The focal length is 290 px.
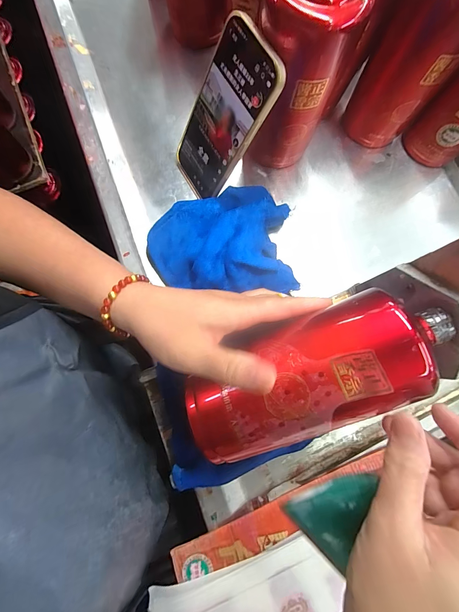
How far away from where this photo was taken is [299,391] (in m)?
0.196

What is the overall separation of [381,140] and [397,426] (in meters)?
0.340

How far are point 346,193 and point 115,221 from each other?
278 millimetres

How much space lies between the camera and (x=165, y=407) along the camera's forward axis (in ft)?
0.957

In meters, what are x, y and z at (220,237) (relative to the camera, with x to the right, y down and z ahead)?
(-0.008, -0.073, 0.297)

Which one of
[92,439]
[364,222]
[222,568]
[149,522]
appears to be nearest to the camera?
[92,439]

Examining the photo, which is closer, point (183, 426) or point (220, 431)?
point (220, 431)

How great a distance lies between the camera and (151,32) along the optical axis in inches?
14.76

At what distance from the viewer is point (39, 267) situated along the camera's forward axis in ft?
0.805

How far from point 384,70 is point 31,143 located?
56.4cm

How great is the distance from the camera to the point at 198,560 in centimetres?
28.0

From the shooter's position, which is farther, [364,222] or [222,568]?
[364,222]

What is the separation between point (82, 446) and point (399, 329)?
231 mm

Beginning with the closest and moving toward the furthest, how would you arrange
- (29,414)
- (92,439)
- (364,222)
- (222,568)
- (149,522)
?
(29,414)
(92,439)
(149,522)
(222,568)
(364,222)

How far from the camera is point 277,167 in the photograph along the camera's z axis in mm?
349

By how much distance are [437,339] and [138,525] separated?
0.257m

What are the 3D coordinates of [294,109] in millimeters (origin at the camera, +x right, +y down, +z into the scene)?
(61, -183, 255)

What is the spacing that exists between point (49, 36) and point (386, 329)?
520 millimetres

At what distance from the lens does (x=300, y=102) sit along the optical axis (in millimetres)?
246

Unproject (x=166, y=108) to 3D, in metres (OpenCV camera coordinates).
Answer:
(-0.080, -0.255, 0.360)

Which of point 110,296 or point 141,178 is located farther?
point 141,178

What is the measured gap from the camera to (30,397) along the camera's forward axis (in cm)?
19.1

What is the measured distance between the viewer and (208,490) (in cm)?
29.2
